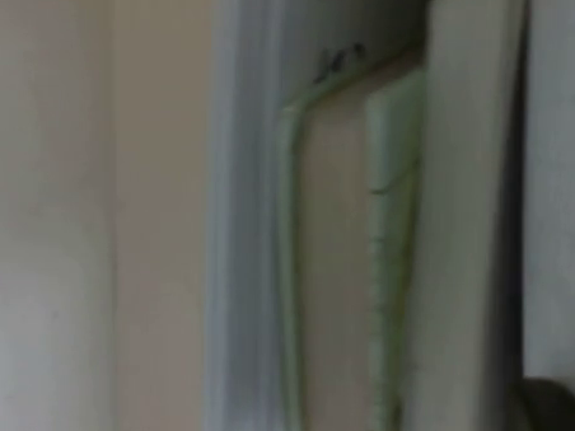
the point at x=347, y=196 depth value ... 5.4 in.
the white page block at x=468, y=246 distance from viewpoint ... 5.5 in.
depth at the point at x=253, y=289 ... 5.6 in.
